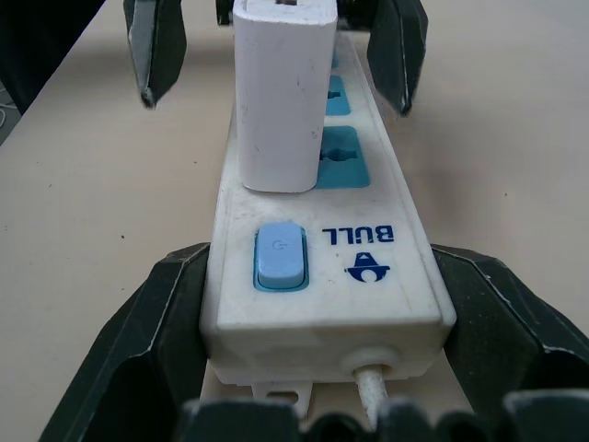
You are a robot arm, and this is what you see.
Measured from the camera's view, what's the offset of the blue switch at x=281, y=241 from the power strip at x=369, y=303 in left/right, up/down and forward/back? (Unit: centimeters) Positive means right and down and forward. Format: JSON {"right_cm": -2, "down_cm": -1, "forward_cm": 1}
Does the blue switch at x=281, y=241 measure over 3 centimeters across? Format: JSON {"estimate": false}
